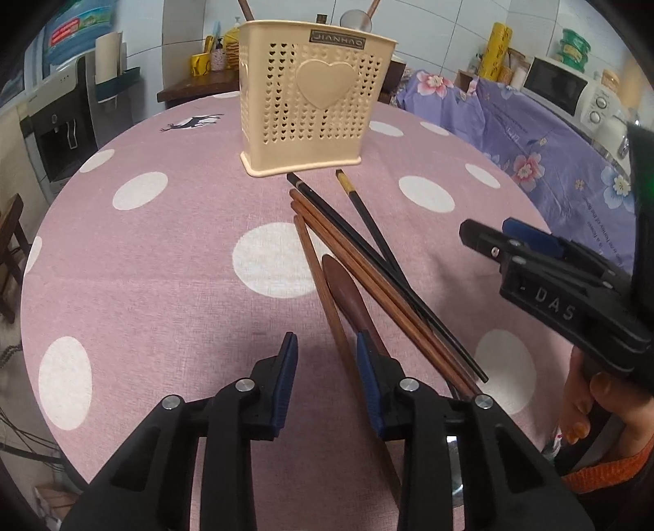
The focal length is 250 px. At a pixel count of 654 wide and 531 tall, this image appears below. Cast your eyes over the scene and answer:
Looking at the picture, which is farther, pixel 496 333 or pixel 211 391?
pixel 496 333

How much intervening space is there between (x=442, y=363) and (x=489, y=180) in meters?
0.358

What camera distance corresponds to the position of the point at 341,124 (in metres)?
0.223

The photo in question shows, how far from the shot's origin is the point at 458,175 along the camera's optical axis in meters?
0.317

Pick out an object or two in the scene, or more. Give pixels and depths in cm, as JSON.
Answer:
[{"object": "wooden spoon", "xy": [348, 294], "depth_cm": 14.9}, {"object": "holder", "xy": [307, 94], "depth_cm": 17.9}]

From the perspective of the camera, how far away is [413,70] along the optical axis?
692 mm

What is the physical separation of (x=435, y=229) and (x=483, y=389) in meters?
0.151

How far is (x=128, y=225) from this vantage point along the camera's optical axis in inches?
6.74

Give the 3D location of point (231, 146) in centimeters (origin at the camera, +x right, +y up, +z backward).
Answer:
(-12.0, 16.0, -26.9)

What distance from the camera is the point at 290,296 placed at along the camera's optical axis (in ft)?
0.513

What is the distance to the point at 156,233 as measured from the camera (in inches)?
6.72

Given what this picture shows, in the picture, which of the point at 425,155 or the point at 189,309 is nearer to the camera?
the point at 189,309

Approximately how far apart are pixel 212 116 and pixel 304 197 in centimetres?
30.9

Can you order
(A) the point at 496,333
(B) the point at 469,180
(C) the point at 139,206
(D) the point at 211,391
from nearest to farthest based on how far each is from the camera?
1. (D) the point at 211,391
2. (A) the point at 496,333
3. (C) the point at 139,206
4. (B) the point at 469,180

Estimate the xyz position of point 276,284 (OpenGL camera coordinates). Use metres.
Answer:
(-0.033, -0.007, -0.160)

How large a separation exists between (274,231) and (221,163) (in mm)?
130

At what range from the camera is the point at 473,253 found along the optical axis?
0.693 feet

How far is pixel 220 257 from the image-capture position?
166 mm
